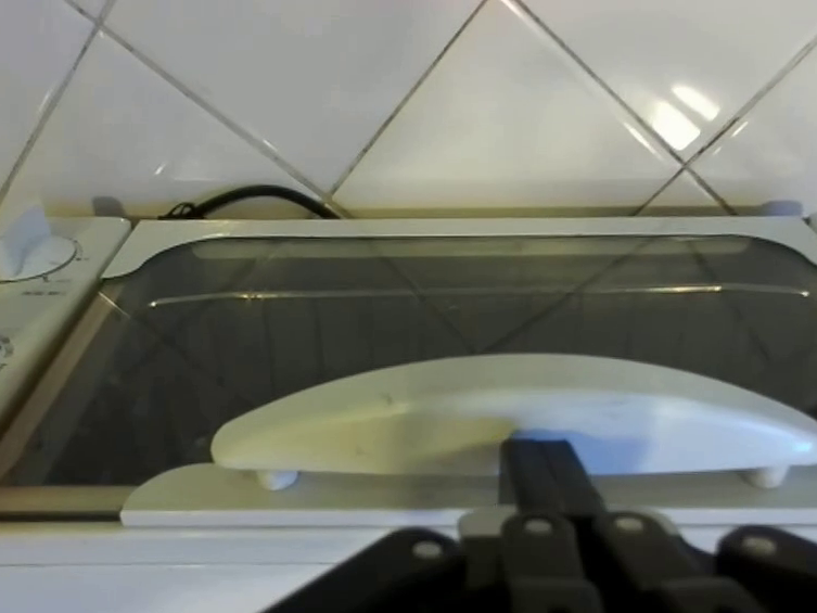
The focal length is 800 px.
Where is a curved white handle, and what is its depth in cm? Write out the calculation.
Location: (418, 419)
Edge pixels: (230, 421), (813, 420)
Size in the image = sqrt((813 - 230)^2 + (421 - 420)^2) = 583 px
Real size ≈ 13.8 cm
Depth = focal length * real size / size in the image = 800 * 13.8 / 583 = 18.9 cm
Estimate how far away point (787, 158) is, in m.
0.34
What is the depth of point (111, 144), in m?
0.34
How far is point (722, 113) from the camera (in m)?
0.33
